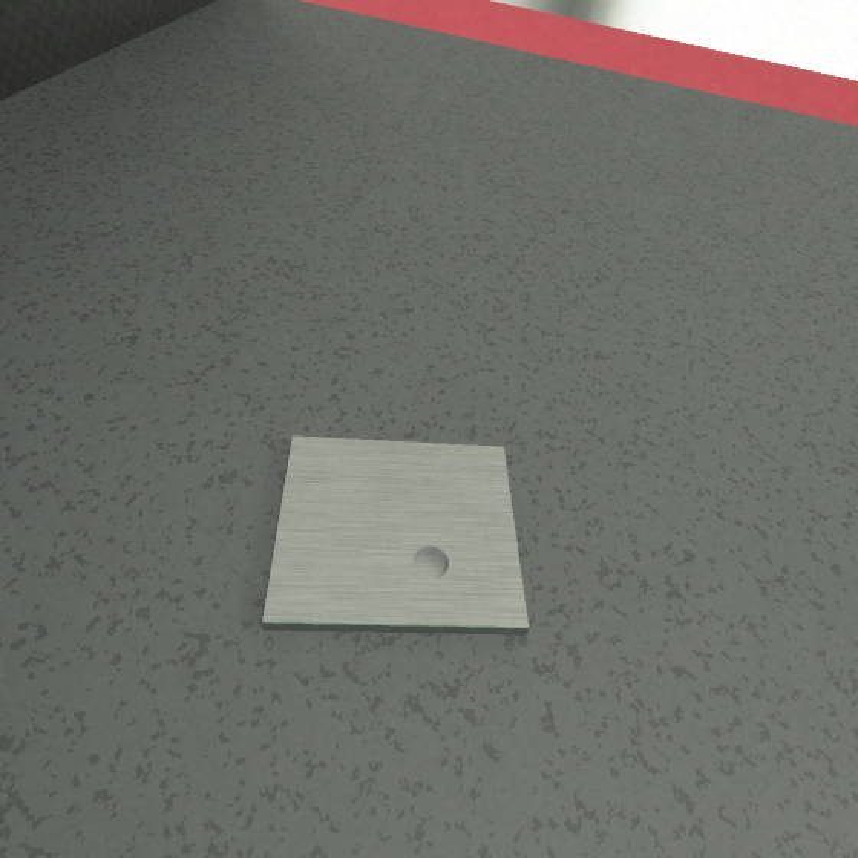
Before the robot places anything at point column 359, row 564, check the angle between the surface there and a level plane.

About 0°.

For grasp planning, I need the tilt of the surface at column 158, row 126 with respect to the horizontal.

About 0°.

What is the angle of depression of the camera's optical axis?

About 49°.

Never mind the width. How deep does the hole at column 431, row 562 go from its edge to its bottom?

About 0.8 centimeters.

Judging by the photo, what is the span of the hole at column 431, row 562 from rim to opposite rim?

About 2.0 centimeters.

